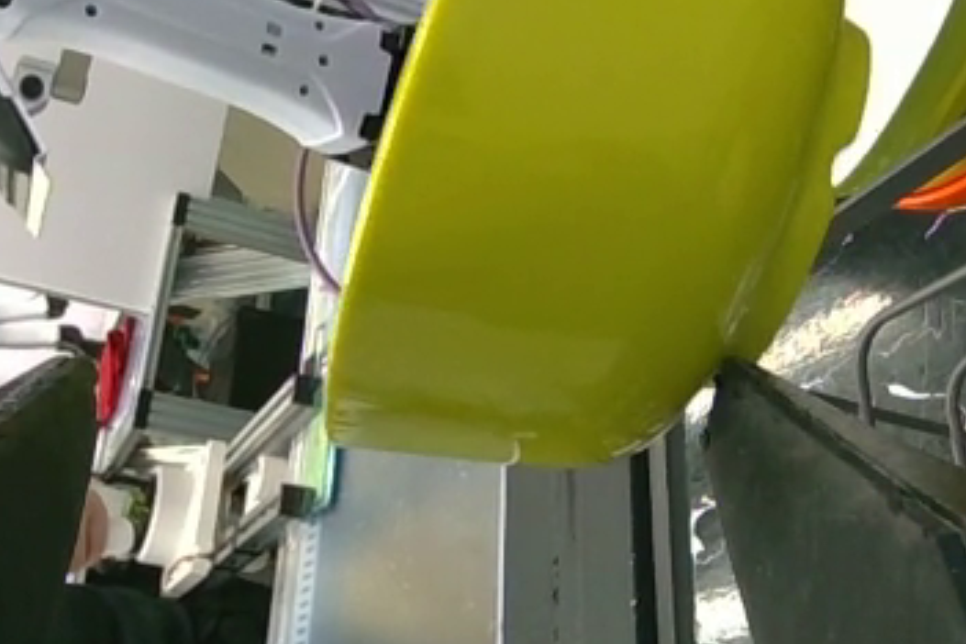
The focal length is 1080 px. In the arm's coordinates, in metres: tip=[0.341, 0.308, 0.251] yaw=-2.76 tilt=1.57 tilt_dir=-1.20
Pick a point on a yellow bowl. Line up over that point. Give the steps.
Yellow bowl: pixel (598, 207)
Going straight down, the gripper lands: right of the image
Gap right in the image ≈ 0.044 m (measured parallel to the ground, though from here the point appears left of the landing spot)
Gap up in the image ≈ -0.003 m
Image right, in the arm's axes = (cos(yaw), sin(yaw)) = (cos(-2.76), sin(-2.76)) = (-0.928, -0.372)
Image up, in the arm's axes = (-sin(yaw), cos(yaw)) = (0.372, -0.928)
Move = gap right × image right + gap up × image up = 0.044 × (-0.928, -0.372) + (-0.003) × (0.372, -0.928) = (-0.042, -0.014) m
Target = tip + move = (0.341, 0.308) + (-0.042, -0.014) = (0.299, 0.294) m
Length of the move = √((-0.042)² + (-0.014)²) = 0.044 m
Lined up to begin with (within 0.02 m)? 0.044 ≥ 0.02, so no
